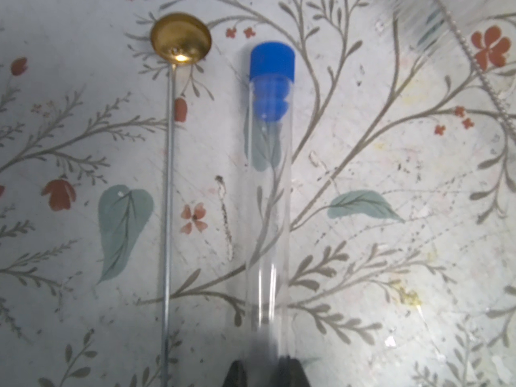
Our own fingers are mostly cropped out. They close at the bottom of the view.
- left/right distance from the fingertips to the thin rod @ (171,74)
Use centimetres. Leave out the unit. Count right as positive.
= -3.3
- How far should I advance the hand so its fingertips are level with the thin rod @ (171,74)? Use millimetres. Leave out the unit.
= 52
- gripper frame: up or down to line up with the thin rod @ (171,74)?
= up
